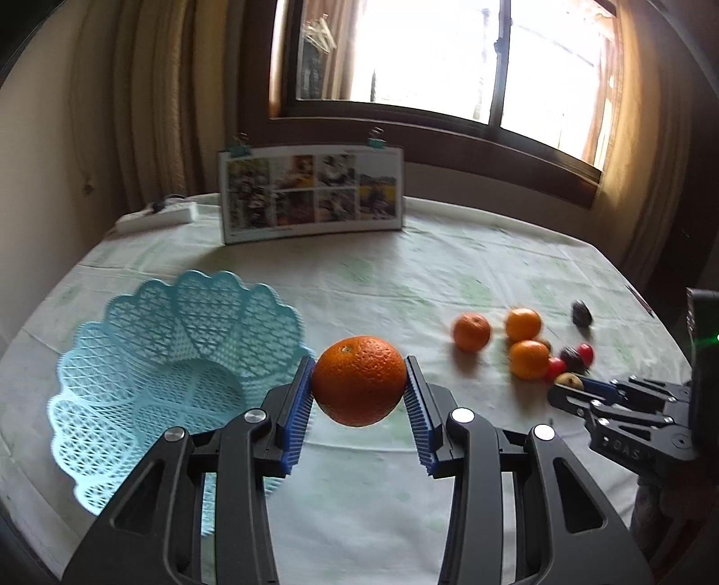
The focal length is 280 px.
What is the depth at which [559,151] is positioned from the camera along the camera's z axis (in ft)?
2.418

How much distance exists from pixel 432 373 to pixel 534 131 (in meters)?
1.028

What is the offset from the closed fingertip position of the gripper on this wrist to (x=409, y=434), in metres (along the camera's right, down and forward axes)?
(0.039, 0.068, 0.054)

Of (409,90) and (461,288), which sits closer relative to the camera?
(461,288)

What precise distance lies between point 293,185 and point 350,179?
9.0 cm

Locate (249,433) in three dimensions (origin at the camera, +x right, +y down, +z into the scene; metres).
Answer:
(-0.031, 0.039, 0.067)

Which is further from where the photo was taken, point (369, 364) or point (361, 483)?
point (361, 483)

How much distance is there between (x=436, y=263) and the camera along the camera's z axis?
15.20 inches

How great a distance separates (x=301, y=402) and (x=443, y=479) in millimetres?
138

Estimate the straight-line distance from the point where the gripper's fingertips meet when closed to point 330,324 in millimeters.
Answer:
143

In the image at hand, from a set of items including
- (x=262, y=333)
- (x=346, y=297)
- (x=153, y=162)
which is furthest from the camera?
(x=153, y=162)

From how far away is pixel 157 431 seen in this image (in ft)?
0.500

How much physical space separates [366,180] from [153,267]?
360mm

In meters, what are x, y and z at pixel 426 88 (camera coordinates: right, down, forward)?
(0.250, -0.737, 0.764)

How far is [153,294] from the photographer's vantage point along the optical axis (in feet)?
0.681

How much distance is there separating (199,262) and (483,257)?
1.421ft

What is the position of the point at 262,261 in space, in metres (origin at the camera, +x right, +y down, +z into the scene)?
(-0.127, -0.046, 0.355)

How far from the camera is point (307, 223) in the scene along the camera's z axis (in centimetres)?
41.2

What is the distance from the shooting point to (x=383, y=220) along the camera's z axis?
44.8cm

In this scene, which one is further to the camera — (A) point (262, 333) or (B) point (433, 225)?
(B) point (433, 225)

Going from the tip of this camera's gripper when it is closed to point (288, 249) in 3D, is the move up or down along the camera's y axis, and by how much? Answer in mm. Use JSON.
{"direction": "up", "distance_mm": 100}

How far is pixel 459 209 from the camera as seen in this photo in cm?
52.7

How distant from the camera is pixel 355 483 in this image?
5.99 inches

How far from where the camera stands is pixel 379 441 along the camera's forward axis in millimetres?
179

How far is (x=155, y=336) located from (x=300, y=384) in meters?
0.200

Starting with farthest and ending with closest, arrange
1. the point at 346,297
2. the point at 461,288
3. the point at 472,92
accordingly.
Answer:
the point at 472,92, the point at 461,288, the point at 346,297

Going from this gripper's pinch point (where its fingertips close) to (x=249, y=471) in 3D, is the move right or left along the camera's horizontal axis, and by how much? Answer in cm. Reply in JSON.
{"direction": "left", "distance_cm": 2.6}
